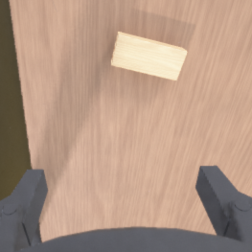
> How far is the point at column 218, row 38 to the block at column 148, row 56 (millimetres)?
92 mm.
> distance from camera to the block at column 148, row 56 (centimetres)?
29.7 cm.
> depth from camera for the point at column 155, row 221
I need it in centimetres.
46.4 cm.
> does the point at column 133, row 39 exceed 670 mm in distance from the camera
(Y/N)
N.
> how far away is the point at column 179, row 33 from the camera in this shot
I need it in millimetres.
315 mm.
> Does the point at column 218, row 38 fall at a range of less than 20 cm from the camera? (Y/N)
N.
